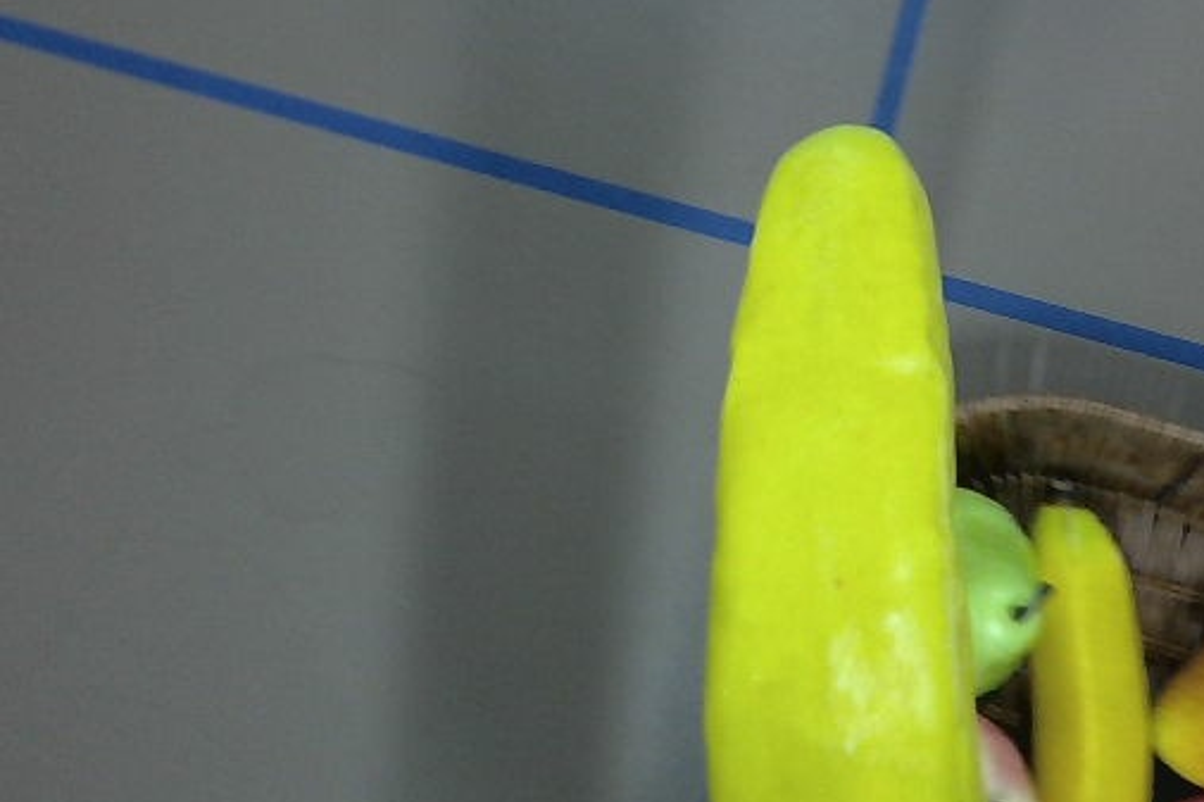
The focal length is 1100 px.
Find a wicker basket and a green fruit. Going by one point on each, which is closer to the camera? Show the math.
Wicker basket: at (1202, 512), depth ~ 43.1 cm
Green fruit: at (1002, 586), depth ~ 39.0 cm
Comparison: 39.0 < 43.1
Answer: green fruit
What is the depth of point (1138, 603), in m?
0.438
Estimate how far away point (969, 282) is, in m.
0.452
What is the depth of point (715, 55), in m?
0.450
